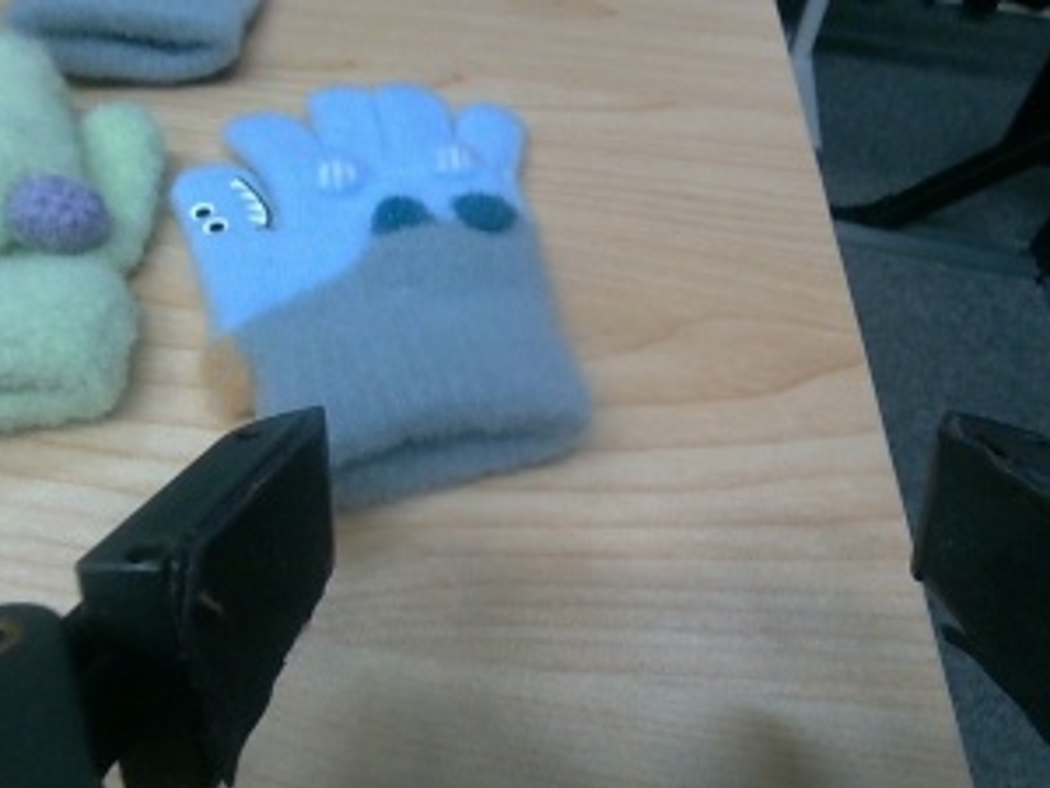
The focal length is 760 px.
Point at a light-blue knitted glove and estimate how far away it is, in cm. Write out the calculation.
Pixel: (362, 239)
Edge pixels: (214, 330), (537, 249)
Apparent span = √((537 - 214)² + (330 - 249)²) = 333 px
Actual span ≈ 6.7 cm
Depth = focal length · actual span / apparent span = 760 · 6.7 / 333 = 15.3 cm
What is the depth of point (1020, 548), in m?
0.075
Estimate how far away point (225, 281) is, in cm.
15.4
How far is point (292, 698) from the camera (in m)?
0.112
